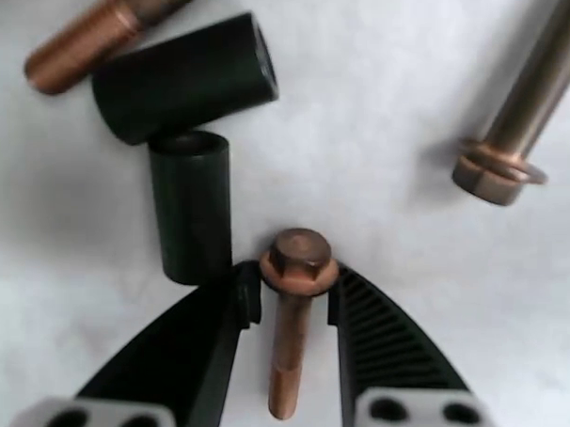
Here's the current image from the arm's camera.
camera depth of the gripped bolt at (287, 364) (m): 0.140
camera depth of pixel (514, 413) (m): 0.158
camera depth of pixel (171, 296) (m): 0.138
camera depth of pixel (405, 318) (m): 0.105
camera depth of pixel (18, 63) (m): 0.107
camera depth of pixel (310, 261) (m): 0.116
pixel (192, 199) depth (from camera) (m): 0.111
